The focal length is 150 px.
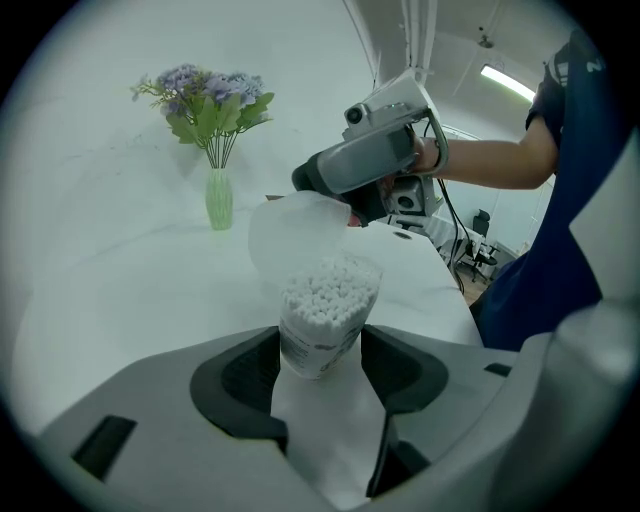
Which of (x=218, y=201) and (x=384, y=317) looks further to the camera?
(x=218, y=201)

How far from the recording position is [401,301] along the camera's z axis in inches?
7.48

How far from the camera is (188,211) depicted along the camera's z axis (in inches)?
11.87

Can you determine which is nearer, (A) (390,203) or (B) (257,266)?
(A) (390,203)

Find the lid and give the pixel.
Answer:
(286, 236)

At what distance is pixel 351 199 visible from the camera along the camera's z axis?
0.14 meters

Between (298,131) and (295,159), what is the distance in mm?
126

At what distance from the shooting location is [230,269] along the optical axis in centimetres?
19.4

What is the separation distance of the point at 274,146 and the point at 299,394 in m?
0.66

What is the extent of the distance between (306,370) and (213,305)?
4.76 inches

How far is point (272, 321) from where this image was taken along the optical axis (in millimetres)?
139

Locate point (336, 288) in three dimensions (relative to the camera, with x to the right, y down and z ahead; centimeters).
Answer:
(0.7, 1.6, 7.1)

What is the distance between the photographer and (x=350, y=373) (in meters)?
0.10

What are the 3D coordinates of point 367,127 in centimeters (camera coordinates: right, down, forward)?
(4.7, -13.0, 12.2)

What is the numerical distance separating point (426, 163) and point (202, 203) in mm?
471

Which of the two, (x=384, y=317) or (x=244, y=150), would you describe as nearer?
(x=384, y=317)

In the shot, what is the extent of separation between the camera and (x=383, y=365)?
0.06 meters

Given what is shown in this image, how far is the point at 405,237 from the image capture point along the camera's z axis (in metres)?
0.47
